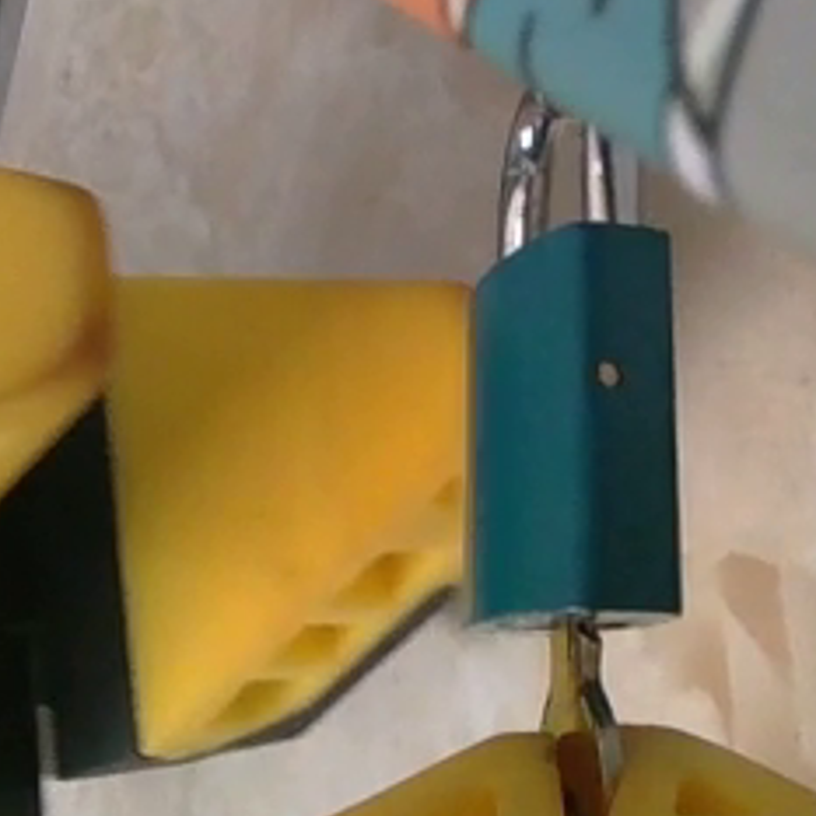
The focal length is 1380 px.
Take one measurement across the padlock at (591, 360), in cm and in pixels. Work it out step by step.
True size ≈ 1.4 cm
Opposite edges: (474, 360), (670, 360)
Size in the image = 670 - 474 = 196 px
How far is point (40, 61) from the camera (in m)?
0.514
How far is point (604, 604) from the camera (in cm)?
8.3
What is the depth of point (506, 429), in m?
0.091
